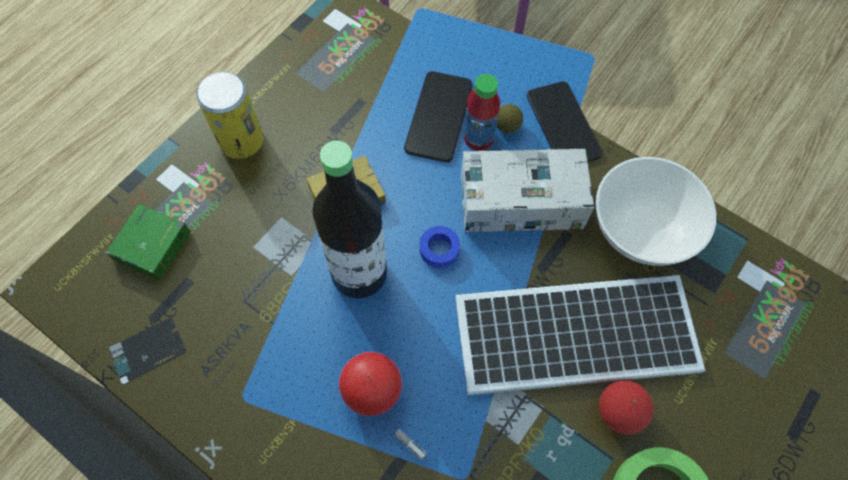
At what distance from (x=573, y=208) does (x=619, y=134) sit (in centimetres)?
111.7

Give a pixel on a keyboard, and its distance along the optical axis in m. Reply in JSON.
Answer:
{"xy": [576, 335], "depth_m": 0.896}

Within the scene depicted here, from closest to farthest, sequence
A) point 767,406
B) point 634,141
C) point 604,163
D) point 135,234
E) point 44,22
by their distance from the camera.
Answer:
point 767,406, point 135,234, point 604,163, point 634,141, point 44,22

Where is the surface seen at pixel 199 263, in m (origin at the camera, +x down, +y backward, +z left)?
(0.032, -0.952, 0.304)

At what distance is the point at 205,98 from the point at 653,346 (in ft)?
2.17

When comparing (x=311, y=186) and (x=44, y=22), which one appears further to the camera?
(x=44, y=22)

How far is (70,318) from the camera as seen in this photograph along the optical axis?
91.7cm

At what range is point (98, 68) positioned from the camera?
202.7cm

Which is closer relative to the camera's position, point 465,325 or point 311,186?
point 465,325

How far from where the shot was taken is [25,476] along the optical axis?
1.56 meters

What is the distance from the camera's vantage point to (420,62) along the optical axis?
109.7cm

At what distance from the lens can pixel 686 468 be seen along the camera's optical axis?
823mm

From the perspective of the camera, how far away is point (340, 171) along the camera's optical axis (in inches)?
26.63

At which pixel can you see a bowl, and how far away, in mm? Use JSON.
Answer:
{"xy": [655, 211], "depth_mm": 987}

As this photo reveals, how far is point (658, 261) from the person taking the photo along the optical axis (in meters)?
0.89

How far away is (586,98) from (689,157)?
1.074ft

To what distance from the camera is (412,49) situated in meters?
1.11

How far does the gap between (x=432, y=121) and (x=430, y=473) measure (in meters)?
0.50

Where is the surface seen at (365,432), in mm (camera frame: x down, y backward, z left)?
(236, -860, 72)
